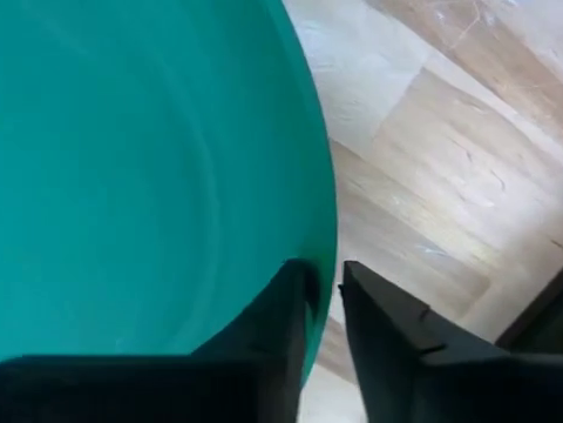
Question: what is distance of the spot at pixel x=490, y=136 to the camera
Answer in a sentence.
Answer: The z-distance from the camera to the spot at pixel x=490, y=136 is 14.0 cm.

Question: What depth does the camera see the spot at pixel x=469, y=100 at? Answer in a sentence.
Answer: Along the camera's viewing axis, the spot at pixel x=469, y=100 is 13.6 cm out.

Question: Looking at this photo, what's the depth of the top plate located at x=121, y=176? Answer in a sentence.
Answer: From the lens, the top plate located at x=121, y=176 is about 14.6 cm away.

